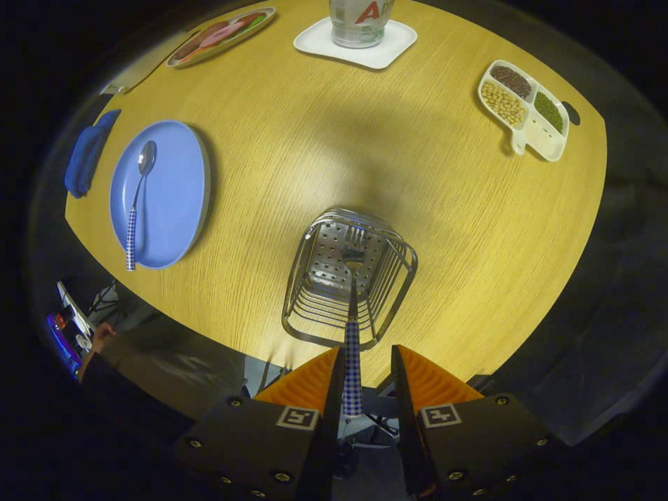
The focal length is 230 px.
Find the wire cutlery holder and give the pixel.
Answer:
(309, 293)

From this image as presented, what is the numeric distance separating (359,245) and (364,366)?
218 millimetres

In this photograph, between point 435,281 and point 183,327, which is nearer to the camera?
point 435,281

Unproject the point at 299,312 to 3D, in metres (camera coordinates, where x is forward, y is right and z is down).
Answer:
(0.283, -0.046, 0.089)

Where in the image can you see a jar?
(357, 23)

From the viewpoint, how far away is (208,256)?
0.27 metres

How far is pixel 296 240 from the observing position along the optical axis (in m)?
0.25

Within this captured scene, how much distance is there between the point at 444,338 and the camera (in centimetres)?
28.3

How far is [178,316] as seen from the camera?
0.30 meters

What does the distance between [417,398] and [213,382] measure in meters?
0.52

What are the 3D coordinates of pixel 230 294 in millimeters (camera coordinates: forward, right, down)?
(278, -138, 64)

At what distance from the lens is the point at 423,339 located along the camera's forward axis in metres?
0.28

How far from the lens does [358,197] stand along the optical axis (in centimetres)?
23.4

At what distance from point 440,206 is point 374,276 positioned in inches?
4.61

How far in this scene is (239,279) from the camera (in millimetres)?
271

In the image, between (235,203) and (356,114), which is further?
(235,203)

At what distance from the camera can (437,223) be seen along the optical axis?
0.23m

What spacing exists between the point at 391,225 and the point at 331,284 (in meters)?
0.10

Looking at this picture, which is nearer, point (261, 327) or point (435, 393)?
point (435, 393)
